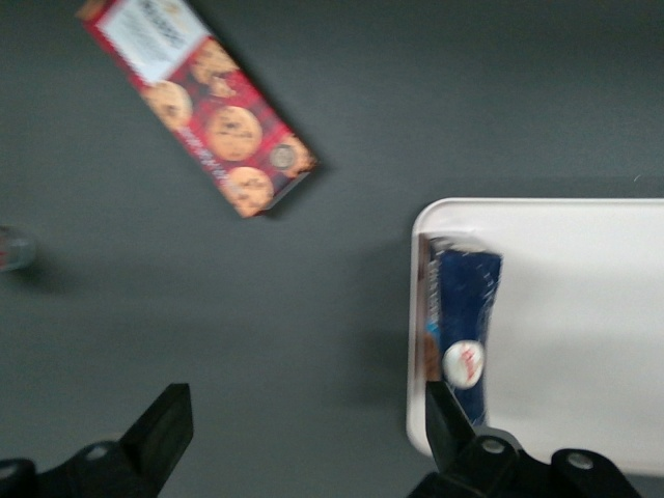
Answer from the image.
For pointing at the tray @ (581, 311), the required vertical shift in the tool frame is down.
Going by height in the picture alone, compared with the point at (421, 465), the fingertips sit higher.
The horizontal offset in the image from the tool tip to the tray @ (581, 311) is 24 cm right.
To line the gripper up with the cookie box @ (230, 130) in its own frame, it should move 8 cm left and 13 cm up.
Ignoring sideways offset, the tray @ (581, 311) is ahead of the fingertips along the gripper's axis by 20 cm.
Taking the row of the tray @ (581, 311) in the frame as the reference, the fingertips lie below it.
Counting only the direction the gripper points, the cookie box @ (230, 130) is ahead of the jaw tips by 21 cm.
